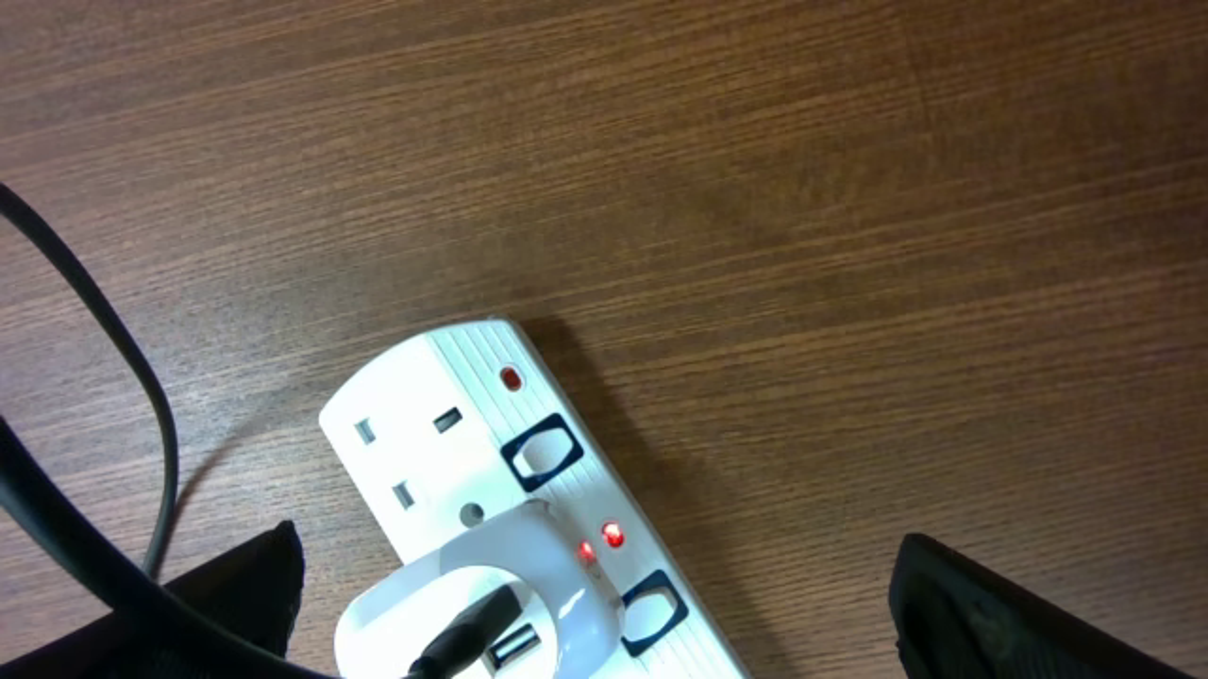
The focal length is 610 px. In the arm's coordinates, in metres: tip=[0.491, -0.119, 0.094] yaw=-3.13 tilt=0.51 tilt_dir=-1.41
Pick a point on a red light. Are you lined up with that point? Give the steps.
Red light: pixel (614, 536)
Going straight down, the gripper lands at: (624, 477)
Error right in the image ≈ -0.003 m
Error up in the image ≈ -0.016 m
Image right, in the arm's axes = (cos(yaw), sin(yaw)) = (cos(-3.13), sin(-3.13)) = (-1.000, -0.012)
Image up, in the arm's axes = (-sin(yaw), cos(yaw)) = (0.012, -1.000)
Move = error right × image right + error up × image up = -0.003 × (-1.000, -0.012) + (-0.016) × (0.012, -1.000) = (0.003, 0.016) m
New position = tip + move = (0.491, -0.119) + (0.003, 0.016) = (0.494, -0.103) m
Length of the move = √(0.003² + 0.016²) = 0.016 m
Lined up (within 0.02 m)? 0.016 < 0.02, so yes
